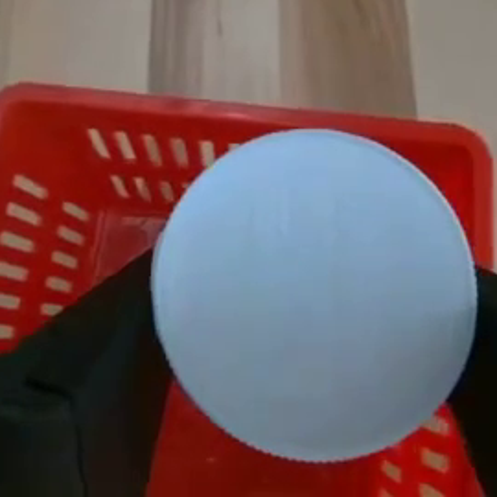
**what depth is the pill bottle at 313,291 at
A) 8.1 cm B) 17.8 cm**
A

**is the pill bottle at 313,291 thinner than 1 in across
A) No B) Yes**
A

